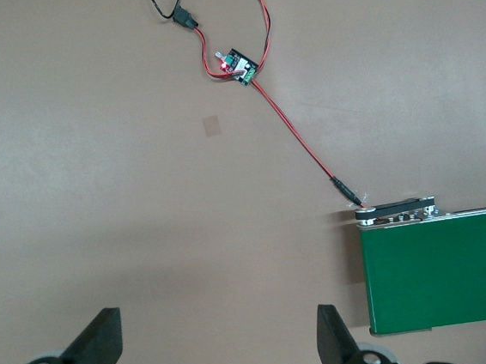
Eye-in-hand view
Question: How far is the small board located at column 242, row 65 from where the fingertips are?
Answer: Roughly 16.2 inches.

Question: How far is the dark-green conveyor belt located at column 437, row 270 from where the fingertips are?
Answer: Roughly 15.8 inches.

